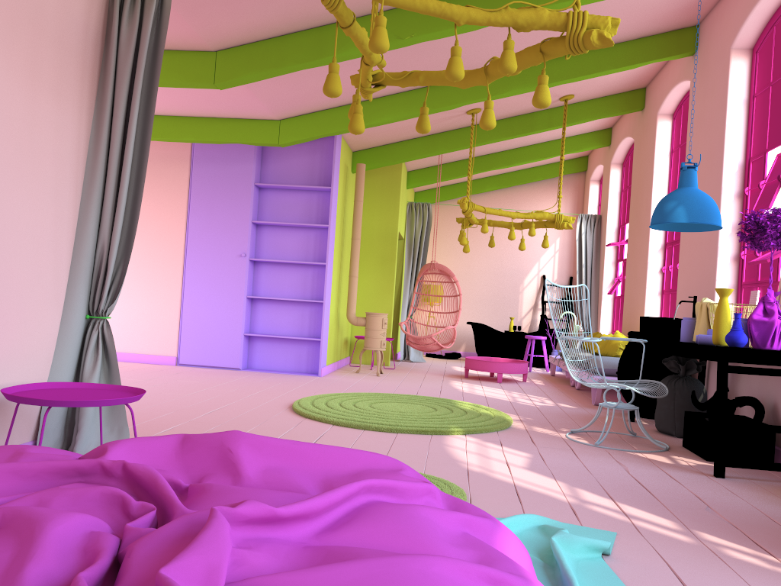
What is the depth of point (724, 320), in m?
4.501
